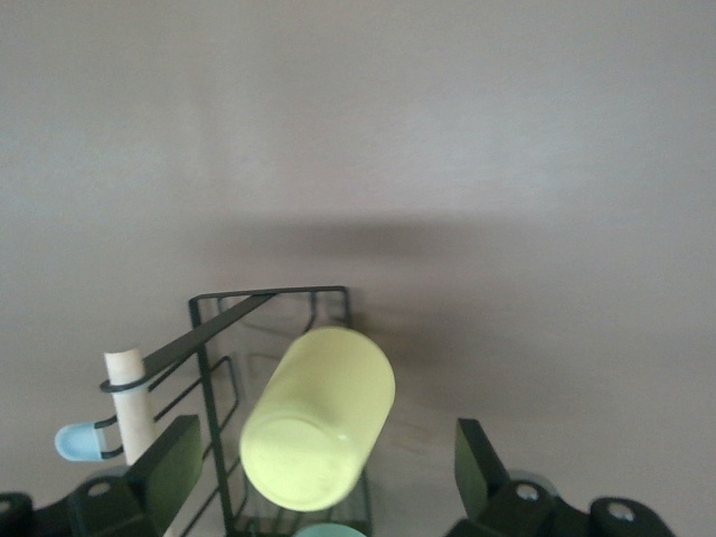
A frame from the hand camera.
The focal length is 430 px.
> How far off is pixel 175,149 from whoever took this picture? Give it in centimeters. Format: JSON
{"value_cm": 34.0}
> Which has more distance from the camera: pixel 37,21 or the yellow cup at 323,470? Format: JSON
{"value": "pixel 37,21"}
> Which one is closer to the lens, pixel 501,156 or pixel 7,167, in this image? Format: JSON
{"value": "pixel 501,156"}
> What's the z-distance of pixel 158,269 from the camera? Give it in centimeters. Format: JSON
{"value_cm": 36.1}
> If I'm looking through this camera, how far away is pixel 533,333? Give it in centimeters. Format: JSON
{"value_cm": 32.1}
